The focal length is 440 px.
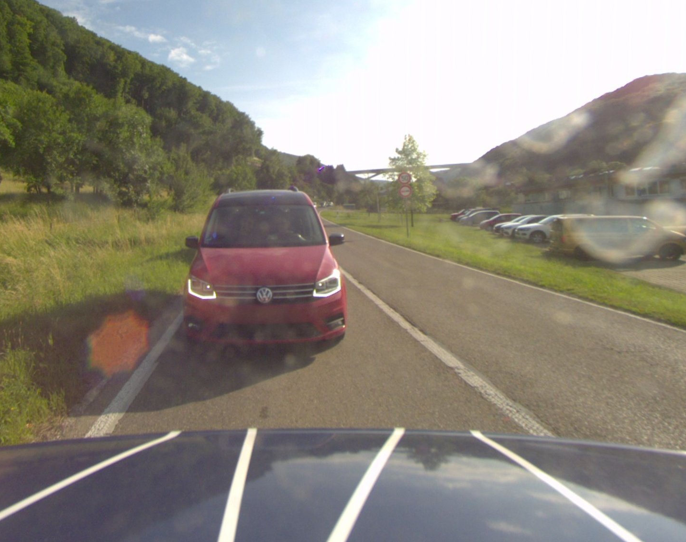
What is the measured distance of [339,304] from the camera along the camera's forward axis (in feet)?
15.1

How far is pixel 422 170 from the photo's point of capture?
1470 inches

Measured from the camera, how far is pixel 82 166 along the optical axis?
23643 mm

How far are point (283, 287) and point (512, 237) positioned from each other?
33.0 metres

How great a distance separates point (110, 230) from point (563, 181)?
63.7 m

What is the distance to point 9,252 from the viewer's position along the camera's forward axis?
1028cm

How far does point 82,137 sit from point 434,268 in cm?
2235

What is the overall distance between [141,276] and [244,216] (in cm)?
436

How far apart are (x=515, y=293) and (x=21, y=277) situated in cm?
954

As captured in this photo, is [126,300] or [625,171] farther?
[625,171]

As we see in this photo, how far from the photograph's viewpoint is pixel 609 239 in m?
21.7

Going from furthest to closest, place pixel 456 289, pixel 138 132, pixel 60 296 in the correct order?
pixel 138 132, pixel 456 289, pixel 60 296

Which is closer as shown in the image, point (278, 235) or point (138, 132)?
point (278, 235)

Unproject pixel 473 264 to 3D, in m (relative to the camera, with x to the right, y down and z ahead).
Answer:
(3.21, -0.23, 12.37)

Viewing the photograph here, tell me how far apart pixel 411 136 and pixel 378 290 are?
105 ft

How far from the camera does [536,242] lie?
30248mm

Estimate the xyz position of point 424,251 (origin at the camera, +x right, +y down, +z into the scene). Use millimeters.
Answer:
(2528, -715, 15506)

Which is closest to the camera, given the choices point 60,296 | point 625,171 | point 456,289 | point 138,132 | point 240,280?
point 240,280

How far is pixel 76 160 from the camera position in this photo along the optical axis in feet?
73.4

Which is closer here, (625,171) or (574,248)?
(574,248)

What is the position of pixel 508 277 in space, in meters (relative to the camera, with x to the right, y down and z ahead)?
(3.39, 0.07, 10.44)

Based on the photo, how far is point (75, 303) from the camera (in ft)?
22.5

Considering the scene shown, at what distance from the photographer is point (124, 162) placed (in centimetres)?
2117
